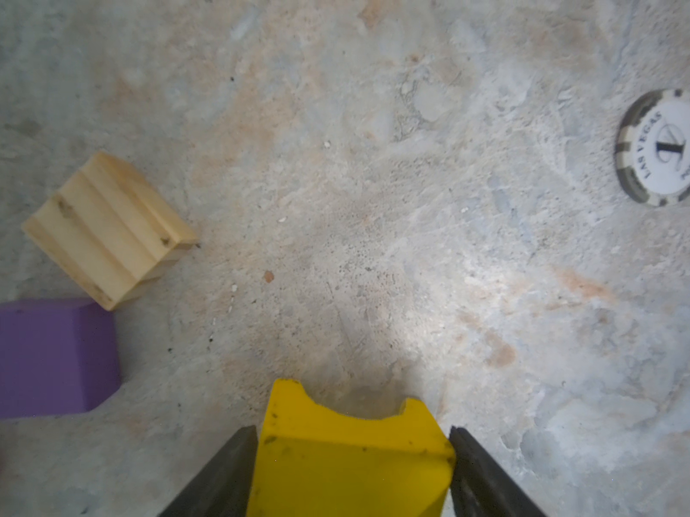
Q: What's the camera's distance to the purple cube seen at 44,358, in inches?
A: roughly 3.2 inches
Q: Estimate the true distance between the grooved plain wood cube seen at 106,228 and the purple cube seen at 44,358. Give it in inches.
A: roughly 1.5 inches
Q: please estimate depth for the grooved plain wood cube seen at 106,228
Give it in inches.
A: roughly 3.2 inches
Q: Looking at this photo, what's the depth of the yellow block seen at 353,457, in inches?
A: roughly 2.9 inches
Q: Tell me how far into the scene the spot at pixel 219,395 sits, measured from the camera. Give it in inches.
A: roughly 4.1 inches
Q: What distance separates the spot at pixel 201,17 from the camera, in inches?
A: roughly 3.7 inches
